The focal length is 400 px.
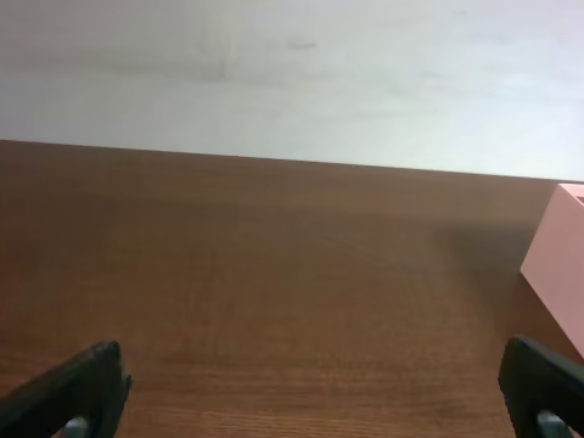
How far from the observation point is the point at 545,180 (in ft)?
1.98

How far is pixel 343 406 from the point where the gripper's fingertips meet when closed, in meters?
0.20

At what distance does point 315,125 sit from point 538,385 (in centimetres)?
55.0

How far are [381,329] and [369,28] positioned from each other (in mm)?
398

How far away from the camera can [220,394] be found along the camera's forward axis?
0.27 metres

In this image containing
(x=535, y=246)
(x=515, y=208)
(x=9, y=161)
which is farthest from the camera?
(x=9, y=161)

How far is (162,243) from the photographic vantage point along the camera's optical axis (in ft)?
1.39

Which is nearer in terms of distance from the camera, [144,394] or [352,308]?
[144,394]

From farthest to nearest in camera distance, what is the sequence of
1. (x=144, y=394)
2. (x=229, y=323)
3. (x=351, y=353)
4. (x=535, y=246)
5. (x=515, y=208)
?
(x=515, y=208) → (x=535, y=246) → (x=229, y=323) → (x=351, y=353) → (x=144, y=394)

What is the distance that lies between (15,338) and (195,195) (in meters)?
0.25

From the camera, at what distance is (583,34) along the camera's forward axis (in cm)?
49.7

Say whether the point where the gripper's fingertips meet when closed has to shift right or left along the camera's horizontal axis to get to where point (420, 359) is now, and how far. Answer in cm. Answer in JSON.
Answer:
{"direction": "right", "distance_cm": 9.5}

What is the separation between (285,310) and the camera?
34.4 centimetres

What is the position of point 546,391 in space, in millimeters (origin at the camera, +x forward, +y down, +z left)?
(74, 34, -50)

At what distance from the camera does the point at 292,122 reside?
598 mm

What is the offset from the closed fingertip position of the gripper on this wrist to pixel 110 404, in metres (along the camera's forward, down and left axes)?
(-0.004, 0.008, 0.047)

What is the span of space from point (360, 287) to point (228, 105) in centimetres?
35.9

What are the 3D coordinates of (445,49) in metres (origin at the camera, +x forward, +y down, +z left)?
(0.524, -0.232, -0.210)

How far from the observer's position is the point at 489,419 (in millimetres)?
259

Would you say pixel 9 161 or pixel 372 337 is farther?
pixel 9 161

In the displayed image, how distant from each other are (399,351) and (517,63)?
448 mm

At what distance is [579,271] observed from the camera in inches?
12.26

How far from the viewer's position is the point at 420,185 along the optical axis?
567 millimetres

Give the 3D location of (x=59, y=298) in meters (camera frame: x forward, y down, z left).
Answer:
(0.350, 0.068, 0.199)

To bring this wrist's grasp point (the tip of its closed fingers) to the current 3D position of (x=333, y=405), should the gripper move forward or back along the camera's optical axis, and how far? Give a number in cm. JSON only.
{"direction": "forward", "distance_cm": 17.2}

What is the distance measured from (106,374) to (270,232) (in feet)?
1.17

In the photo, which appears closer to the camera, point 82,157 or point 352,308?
point 352,308
